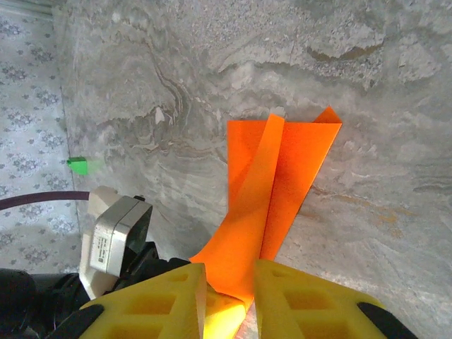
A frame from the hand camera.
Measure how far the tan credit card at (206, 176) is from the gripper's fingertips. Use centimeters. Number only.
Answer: Tan credit card not visible.
